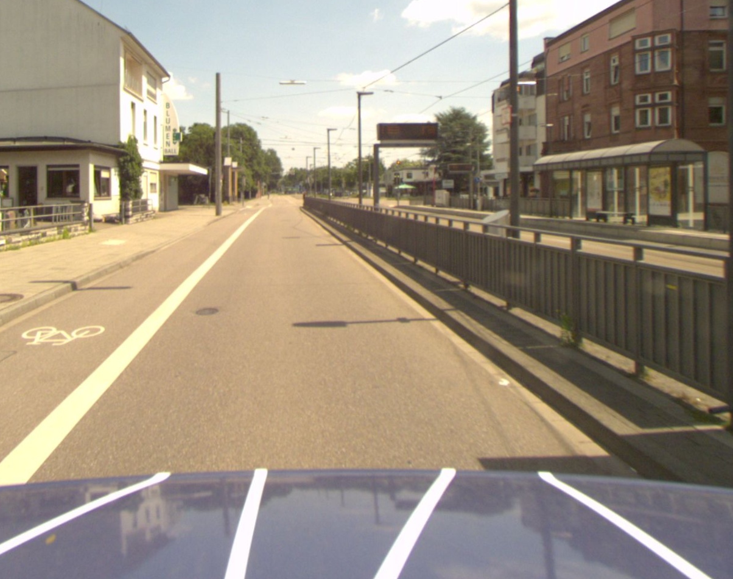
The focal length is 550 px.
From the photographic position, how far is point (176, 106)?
119 ft

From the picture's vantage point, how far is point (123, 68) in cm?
2647

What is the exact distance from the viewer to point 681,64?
1455 inches

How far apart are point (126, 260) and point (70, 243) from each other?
441 centimetres

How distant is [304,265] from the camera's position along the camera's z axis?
1238 cm

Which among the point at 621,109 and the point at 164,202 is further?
the point at 621,109

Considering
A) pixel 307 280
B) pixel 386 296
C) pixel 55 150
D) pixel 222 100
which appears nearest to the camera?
pixel 386 296

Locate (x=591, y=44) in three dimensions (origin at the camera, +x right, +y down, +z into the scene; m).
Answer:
(16.44, -18.43, 43.02)

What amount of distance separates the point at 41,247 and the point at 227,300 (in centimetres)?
858

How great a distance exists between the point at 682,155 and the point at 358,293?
1530 cm

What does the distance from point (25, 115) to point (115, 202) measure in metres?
8.19

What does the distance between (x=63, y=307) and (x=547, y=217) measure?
1058 inches

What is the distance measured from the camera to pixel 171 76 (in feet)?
119

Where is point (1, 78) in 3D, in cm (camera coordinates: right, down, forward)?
(-2064, -1162, 2672)

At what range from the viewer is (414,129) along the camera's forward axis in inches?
598

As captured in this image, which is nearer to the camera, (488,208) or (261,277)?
(261,277)

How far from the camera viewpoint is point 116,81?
86.4 ft

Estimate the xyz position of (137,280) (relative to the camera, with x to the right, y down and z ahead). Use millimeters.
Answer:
(-4507, -135, 10309)

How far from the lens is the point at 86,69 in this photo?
86.5ft

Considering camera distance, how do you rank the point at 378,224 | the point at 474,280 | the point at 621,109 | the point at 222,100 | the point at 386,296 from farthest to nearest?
the point at 621,109 > the point at 222,100 > the point at 378,224 > the point at 386,296 > the point at 474,280

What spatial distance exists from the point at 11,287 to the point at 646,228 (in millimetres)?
21858

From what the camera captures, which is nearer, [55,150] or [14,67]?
[55,150]

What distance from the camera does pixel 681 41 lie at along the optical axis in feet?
120
